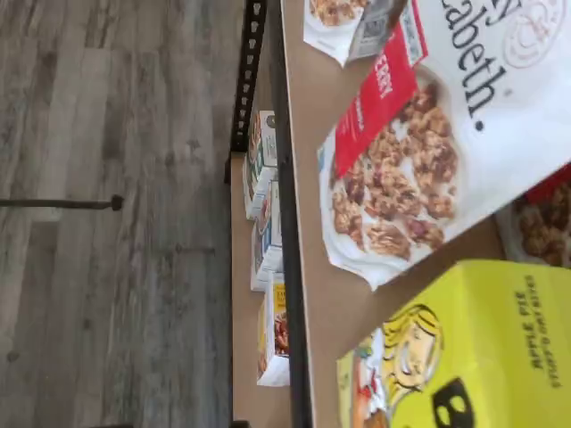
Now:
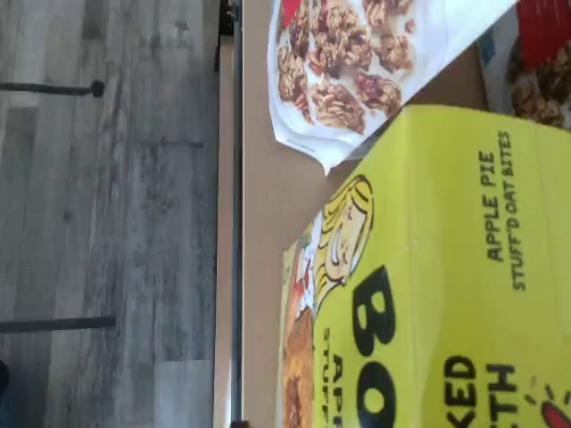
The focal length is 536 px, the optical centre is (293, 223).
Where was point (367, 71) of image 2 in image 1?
[416, 217]
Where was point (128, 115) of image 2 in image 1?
[145, 225]
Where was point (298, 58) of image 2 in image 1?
[354, 203]
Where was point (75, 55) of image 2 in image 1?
[96, 173]
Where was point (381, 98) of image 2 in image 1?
[426, 236]
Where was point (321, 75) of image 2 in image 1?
[376, 217]
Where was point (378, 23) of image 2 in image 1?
[426, 186]
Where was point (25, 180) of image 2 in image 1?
[46, 291]
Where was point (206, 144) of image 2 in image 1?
[217, 249]
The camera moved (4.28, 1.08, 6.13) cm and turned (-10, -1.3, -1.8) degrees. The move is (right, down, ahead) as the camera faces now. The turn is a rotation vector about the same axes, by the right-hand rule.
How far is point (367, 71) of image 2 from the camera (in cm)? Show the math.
In image 1: (416, 217)
Lens distortion: small
With the camera's turn undone = (416, 217) rotated by (10, 1.3, 1.8) degrees = (433, 126)
Shift in x = 433 - 367 = 66 px
Pixels from centre = 433 - 293 = 140 px
Depth = (focal length * move right - pixels from centre * move ahead) / shift = (536 * 4.28 - 140 * 6.13) / 66 = (2294.08 - 858.2) / 66 = 1435.88 / 66 = 21.8 cm
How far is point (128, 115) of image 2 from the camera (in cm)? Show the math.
In image 1: (145, 225)
Lens distortion: small
With the camera's turn undone = (145, 225) rotated by (10, 1.3, 1.8) degrees = (157, 126)
Shift in x = 157 - 128 = 29 px
Pixels from centre = 157 - 293 = -136 px
Depth = (focal length * move right - pixels from centre * move ahead) / shift = (536 * 4.28 - (-136) * 6.13) / 29 = (2294.08 - (-833.68)) / 29 = 3127.76 / 29 = 107.9 cm
